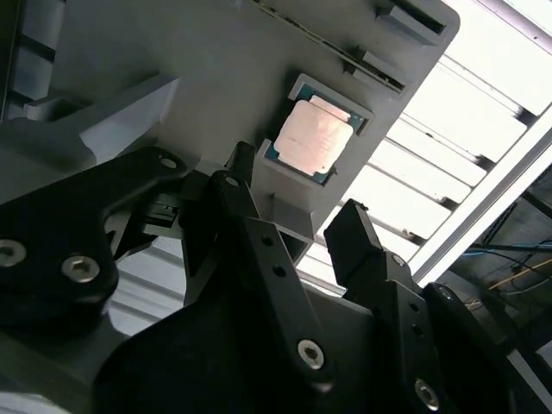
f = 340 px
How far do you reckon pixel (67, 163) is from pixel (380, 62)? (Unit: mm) 172 millimetres
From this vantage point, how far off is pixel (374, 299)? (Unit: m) 0.10 metres
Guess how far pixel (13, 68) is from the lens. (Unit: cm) 22 centimetres
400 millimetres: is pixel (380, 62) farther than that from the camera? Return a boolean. false
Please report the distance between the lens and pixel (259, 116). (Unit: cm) 23 centimetres
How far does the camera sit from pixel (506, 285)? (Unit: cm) 136 centimetres
